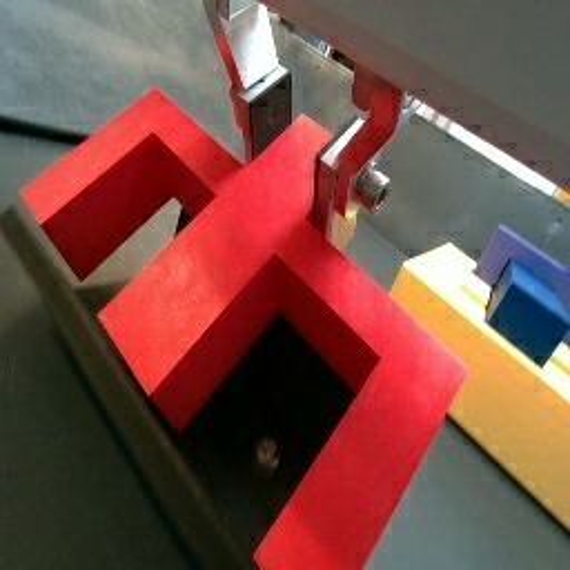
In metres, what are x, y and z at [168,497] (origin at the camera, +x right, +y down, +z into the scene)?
(-0.025, 0.036, 0.078)

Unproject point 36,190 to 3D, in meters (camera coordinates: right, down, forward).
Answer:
(-0.096, -0.028, 0.137)

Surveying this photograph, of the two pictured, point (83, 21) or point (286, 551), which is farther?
point (83, 21)

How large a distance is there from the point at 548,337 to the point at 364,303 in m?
0.18

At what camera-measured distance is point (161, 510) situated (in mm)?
112

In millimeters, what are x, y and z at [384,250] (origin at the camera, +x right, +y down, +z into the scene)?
(152, -37, 502)

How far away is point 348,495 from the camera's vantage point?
85 millimetres

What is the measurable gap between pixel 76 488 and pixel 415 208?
51.9 cm

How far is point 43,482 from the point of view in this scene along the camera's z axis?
102 mm

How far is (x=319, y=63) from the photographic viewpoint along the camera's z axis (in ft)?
1.92

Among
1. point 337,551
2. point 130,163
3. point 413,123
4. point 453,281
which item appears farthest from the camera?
point 413,123

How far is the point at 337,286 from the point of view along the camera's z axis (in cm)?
11.2

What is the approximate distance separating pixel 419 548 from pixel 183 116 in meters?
0.17

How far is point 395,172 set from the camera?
539mm

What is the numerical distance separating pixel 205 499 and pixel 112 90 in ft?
0.99

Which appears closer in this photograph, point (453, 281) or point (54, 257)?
point (54, 257)

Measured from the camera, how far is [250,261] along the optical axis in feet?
0.38

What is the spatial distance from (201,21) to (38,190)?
0.35 meters

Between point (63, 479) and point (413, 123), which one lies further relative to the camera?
point (413, 123)

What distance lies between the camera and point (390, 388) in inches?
3.83

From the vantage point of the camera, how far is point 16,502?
0.10 m

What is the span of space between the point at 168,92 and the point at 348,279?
0.31 metres

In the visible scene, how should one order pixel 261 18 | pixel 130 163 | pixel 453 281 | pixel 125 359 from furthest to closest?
pixel 453 281
pixel 130 163
pixel 261 18
pixel 125 359
